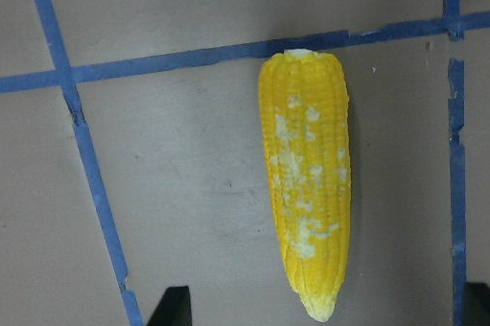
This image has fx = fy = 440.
Along the approach direction, how far must the gripper still advance to reach the corn located at (303, 98)? Measure in centimeters. Answer: 7.5
need to line up on the corn located at (303, 98), how much each way
Measure in centimeters. Answer: left by 0.5, then up by 6.9
